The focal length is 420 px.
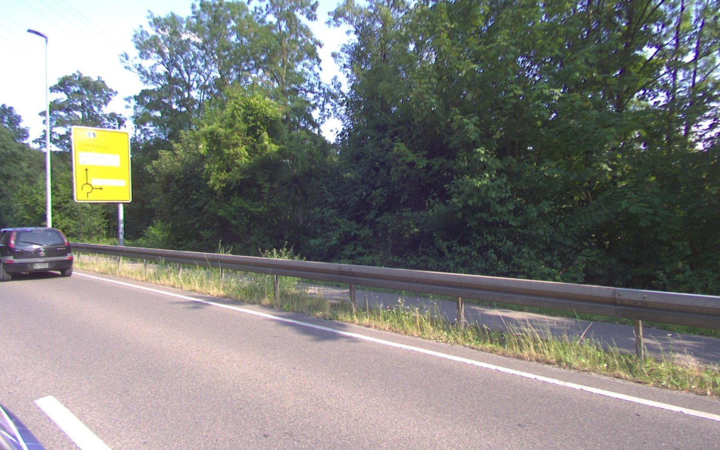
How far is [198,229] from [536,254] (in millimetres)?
12546

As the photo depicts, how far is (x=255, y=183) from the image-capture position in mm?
15497

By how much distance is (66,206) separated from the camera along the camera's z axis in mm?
33148

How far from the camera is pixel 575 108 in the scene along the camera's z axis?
8074mm

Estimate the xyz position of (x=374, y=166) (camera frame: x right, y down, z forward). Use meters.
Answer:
(0.40, -1.60, 11.71)

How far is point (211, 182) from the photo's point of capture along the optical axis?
1561cm

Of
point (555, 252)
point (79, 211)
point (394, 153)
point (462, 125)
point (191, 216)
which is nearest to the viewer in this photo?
point (555, 252)

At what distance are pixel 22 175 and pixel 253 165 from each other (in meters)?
51.1

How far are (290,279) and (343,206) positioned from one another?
6.57 metres

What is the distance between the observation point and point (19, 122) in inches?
2942

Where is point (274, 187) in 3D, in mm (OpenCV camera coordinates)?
(-2877, -1230, 14015)

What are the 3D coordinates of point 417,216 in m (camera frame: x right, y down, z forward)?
(1.37, -0.19, 10.09)

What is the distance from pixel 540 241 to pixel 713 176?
333cm

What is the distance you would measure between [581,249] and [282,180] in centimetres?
989

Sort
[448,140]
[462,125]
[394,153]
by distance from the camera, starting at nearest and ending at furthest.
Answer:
[462,125]
[448,140]
[394,153]

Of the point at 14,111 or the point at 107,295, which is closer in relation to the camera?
the point at 107,295

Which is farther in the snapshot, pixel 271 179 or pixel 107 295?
pixel 271 179

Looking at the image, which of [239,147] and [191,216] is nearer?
[239,147]

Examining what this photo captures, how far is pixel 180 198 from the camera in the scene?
17393mm

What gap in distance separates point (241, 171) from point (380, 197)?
4.91 metres

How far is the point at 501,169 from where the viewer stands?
9.31 meters

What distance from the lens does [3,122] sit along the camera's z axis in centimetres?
7353

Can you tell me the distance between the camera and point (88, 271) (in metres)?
9.29
